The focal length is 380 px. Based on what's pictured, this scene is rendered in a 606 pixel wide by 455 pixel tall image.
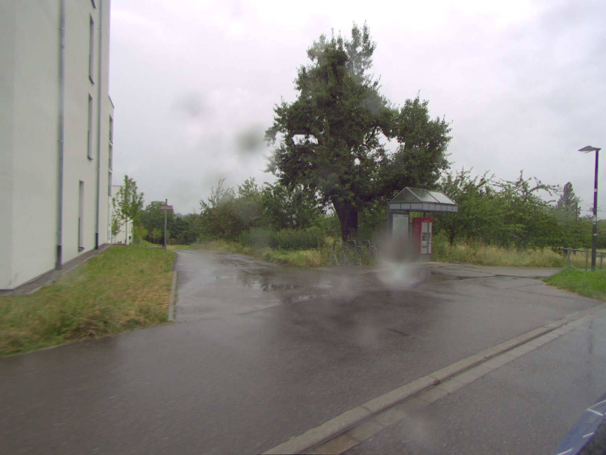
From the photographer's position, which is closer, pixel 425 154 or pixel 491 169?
pixel 425 154

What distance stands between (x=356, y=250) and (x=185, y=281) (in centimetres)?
731

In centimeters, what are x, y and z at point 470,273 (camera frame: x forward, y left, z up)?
(1206, -533, -140)

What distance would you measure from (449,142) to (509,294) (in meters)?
12.1

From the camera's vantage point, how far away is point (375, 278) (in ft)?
32.0

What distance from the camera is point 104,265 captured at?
35.3 feet

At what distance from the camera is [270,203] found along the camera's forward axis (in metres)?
26.8

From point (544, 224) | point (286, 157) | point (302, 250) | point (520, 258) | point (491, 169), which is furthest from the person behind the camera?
point (544, 224)

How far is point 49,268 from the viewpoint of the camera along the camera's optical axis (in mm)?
9465

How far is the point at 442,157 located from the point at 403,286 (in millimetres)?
10825

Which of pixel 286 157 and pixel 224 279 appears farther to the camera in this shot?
pixel 286 157

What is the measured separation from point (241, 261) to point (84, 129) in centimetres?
739

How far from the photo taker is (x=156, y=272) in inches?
384

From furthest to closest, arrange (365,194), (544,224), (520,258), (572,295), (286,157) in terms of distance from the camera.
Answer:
(544,224), (520,258), (286,157), (365,194), (572,295)

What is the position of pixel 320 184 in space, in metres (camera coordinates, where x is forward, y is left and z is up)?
(15.26, -0.72, 1.70)

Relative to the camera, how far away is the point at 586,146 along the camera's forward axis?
533 inches

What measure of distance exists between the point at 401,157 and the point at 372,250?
393 cm

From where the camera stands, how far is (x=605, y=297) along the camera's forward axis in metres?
8.05

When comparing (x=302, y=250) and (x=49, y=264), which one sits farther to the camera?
(x=302, y=250)

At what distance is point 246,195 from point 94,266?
26481mm

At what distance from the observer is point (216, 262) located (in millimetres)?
12684

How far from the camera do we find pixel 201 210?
143ft

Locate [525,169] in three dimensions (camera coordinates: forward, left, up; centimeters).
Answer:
(2842, -1669, 419)
